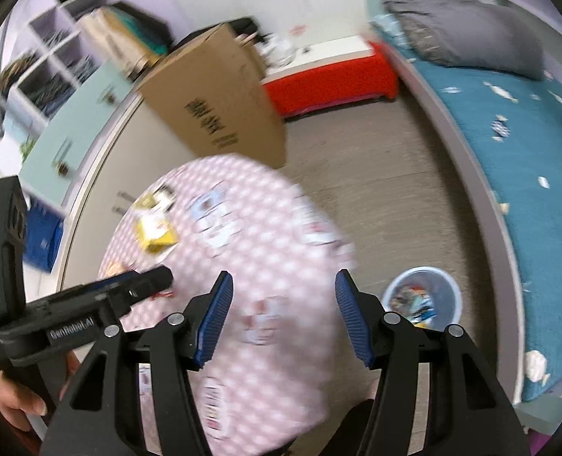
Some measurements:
[INFO] depth reading for the spot at pixel (135,77): 83.6 cm
[INFO] greater camera distance (the spot at pixel (450,147), the spot at pixel (363,277)): the spot at pixel (363,277)
[INFO] larger camera distance the spot at pixel (306,53) or the spot at pixel (303,384): the spot at pixel (306,53)
[INFO] the spot at pixel (374,133) z-depth: 114.7 cm
